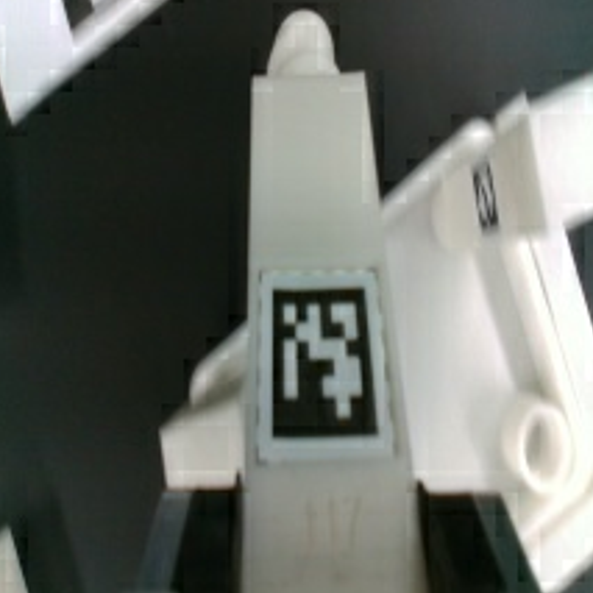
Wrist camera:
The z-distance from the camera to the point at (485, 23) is 0.31 metres.
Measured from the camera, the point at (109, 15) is 0.31 metres away.
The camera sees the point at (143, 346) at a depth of 0.30 metres.
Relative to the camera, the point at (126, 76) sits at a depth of 0.31 metres.
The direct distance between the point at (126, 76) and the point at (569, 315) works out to 0.31 metres.
